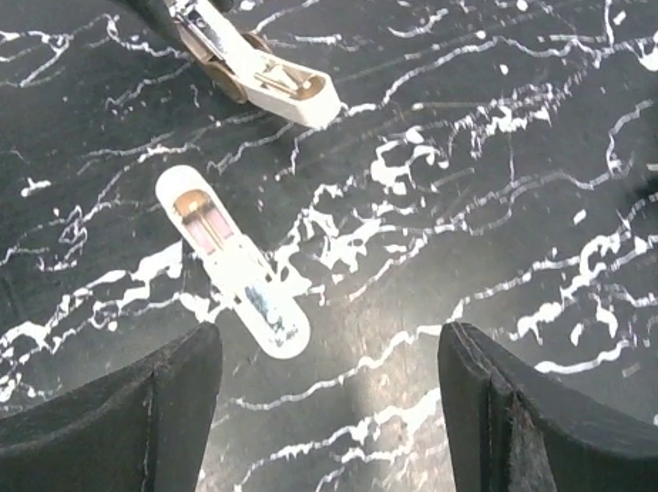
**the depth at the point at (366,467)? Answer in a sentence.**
In this image, the depth of the point at (366,467) is roughly 11.3 inches.

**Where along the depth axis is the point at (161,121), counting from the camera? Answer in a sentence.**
Relative to the camera, the point at (161,121) sits at a depth of 13.0 inches.

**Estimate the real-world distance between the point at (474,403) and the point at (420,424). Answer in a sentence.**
Measured in 3D, the distance from the point at (474,403) to the point at (420,424) is 7.5 inches.

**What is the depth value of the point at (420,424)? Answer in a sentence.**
The point at (420,424) is at a depth of 11.5 inches.

